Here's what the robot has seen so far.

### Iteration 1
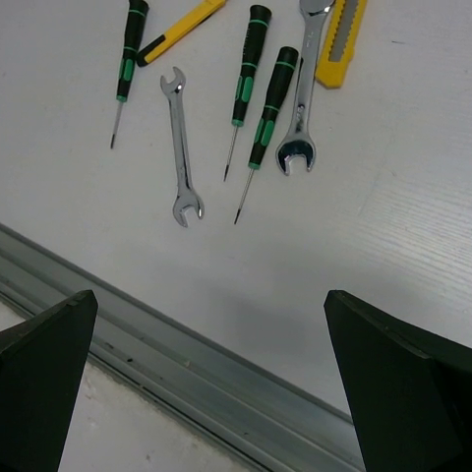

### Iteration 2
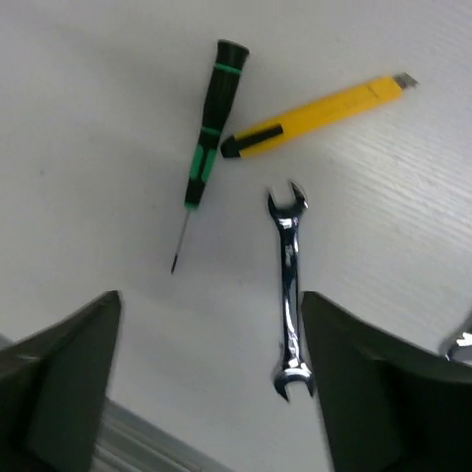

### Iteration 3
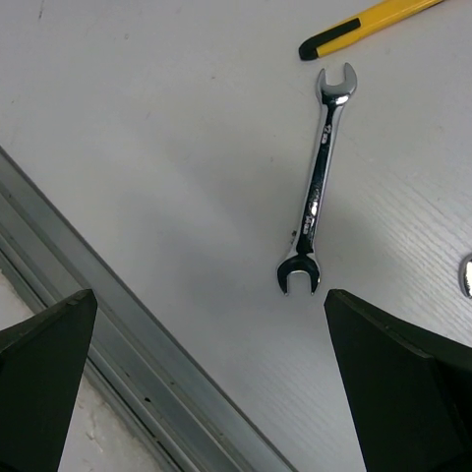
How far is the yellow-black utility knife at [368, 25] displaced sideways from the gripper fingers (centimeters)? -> right: 9.8
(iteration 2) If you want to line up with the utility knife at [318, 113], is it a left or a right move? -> right
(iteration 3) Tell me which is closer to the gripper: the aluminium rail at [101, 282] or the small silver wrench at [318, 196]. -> small silver wrench
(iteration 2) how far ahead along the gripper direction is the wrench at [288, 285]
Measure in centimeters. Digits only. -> 6.2
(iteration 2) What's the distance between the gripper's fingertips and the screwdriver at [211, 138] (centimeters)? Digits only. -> 11.6
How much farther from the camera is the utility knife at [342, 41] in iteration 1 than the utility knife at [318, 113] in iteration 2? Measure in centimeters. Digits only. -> 8.1
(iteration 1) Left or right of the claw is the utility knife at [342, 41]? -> right
